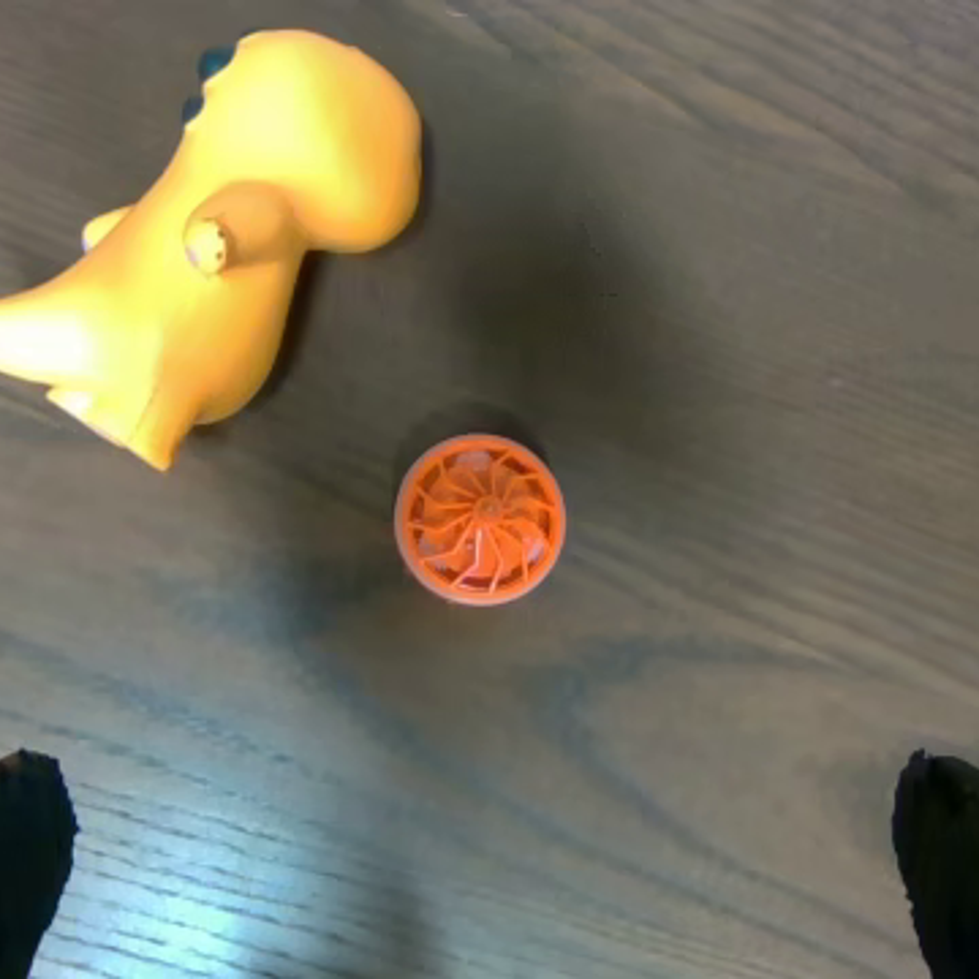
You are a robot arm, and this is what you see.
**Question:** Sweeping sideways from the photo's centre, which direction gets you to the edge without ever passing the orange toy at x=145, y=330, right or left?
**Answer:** Right.

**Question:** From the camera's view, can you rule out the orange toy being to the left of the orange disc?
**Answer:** No.

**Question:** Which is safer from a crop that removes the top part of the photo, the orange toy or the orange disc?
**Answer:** The orange disc.

